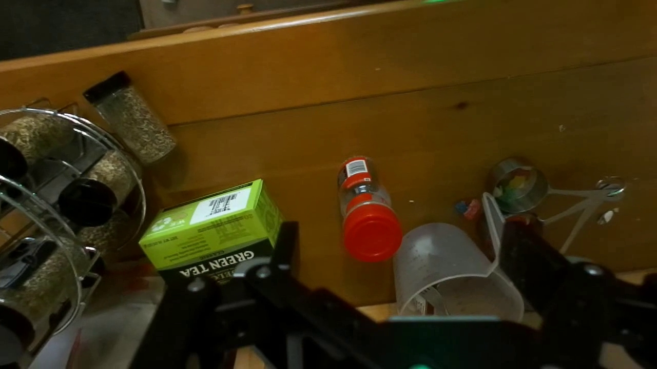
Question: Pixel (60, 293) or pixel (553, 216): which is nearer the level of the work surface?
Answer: pixel (553, 216)

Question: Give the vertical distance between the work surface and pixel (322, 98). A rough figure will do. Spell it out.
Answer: zero inches

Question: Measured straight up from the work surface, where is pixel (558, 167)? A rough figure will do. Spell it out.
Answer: zero inches

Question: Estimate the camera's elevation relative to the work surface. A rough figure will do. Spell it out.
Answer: sixteen inches

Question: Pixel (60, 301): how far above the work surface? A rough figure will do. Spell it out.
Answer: seven inches

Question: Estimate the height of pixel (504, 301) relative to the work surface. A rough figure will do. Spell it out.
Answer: three inches

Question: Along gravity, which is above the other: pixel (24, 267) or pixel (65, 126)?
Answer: pixel (24, 267)

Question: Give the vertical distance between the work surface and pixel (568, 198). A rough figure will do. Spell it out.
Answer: one inch

